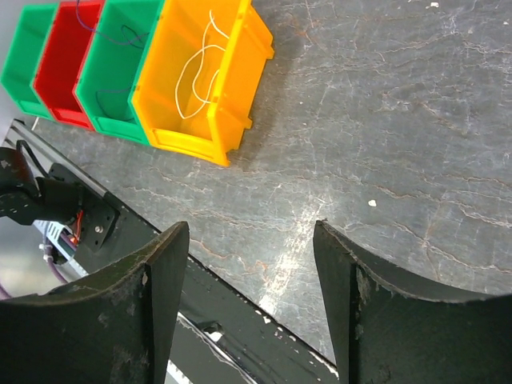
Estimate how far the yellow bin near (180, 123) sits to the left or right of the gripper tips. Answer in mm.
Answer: Best guess: 94 mm left.
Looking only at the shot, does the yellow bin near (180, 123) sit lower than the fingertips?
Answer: No.
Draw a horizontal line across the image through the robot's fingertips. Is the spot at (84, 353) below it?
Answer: Yes.
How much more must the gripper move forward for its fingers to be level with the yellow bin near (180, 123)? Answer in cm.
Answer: About 25.7 cm.
